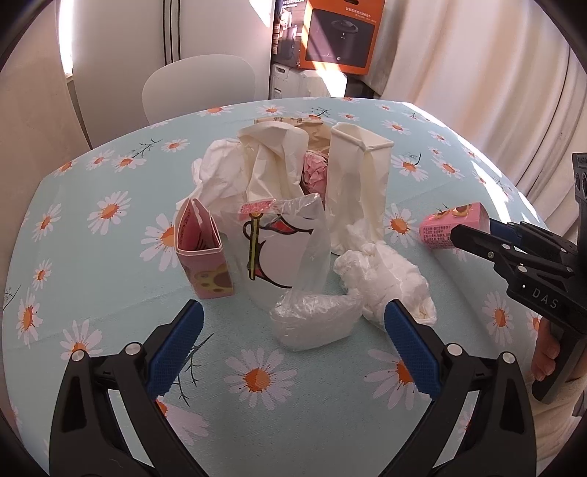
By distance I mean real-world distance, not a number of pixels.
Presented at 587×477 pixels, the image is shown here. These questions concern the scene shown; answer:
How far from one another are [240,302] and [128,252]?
0.110m

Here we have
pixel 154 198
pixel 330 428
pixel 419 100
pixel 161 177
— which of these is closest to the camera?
pixel 330 428

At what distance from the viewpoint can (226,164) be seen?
13.7 cm

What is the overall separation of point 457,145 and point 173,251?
1.941ft

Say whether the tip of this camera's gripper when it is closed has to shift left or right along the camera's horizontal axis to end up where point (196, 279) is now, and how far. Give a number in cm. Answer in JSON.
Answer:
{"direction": "left", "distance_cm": 5.5}

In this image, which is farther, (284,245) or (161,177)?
(161,177)

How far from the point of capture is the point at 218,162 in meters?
0.134

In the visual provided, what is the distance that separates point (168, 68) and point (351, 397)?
876 mm

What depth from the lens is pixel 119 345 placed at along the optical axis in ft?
0.362

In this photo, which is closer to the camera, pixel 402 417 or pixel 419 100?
pixel 402 417

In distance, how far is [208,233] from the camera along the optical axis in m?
0.124

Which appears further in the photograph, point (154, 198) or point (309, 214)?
point (154, 198)

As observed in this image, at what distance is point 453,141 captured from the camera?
411mm

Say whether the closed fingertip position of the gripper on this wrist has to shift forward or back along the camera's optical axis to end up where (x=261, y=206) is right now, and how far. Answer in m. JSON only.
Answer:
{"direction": "back", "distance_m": 0.022}

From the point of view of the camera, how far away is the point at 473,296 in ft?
0.530

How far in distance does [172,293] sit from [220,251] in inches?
2.95

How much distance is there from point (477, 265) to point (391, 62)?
1156mm

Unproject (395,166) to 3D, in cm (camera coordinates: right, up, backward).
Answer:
(14.1, 10.0, -27.6)

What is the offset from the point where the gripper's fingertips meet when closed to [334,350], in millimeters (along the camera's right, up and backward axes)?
(27, -37, -1)

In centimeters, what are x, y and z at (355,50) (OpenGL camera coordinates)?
(30.5, 91.4, -77.8)

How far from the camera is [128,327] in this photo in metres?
0.120

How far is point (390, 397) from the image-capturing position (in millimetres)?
111

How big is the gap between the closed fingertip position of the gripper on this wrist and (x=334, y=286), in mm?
42

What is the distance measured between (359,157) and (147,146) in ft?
0.970

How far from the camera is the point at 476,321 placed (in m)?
0.146

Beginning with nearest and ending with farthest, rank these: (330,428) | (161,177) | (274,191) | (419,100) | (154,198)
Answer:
(330,428) < (274,191) < (154,198) < (161,177) < (419,100)

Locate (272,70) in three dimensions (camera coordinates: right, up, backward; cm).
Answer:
(-10.6, 89.1, -95.0)
